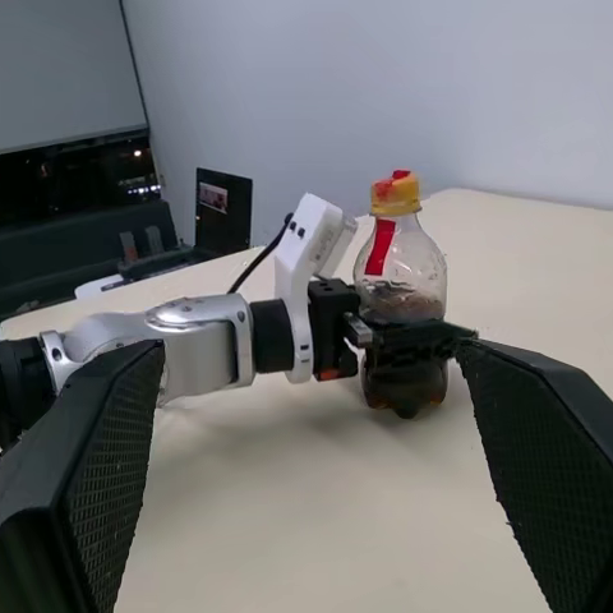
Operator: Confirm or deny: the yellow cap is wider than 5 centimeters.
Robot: No.
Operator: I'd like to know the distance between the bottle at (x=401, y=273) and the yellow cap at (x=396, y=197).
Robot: About 5 centimeters.
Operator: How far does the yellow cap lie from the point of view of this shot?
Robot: About 30 centimeters.
